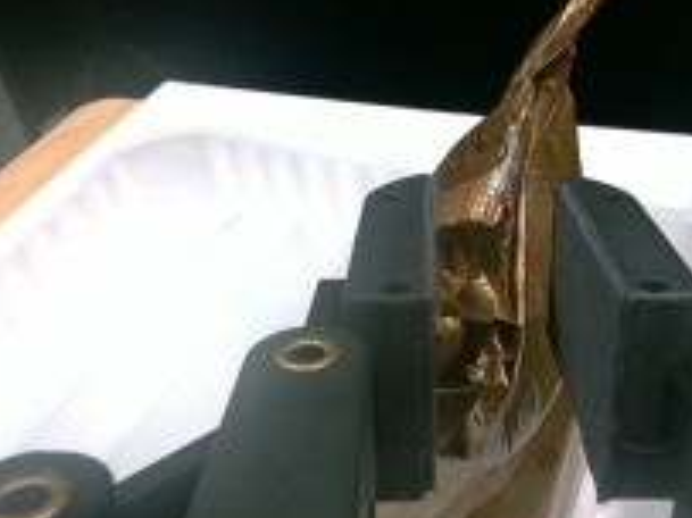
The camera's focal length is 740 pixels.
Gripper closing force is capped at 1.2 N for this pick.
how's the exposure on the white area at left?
Overexposed, washed out
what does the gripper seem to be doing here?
Grasping a shiny, crinkly gold-brown item
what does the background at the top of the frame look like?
Dark, nearly black
I'm trying to figure out if the bin seen at x=151, y=247 or the bag seen at x=499, y=277 is closer to the camera. Which?
bag
Which sits closer to the camera, the spot at pixel x=257, y=379 or the spot at pixel x=107, y=373, in this frame?
spot at pixel x=257, y=379
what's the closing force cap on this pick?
1.2 N
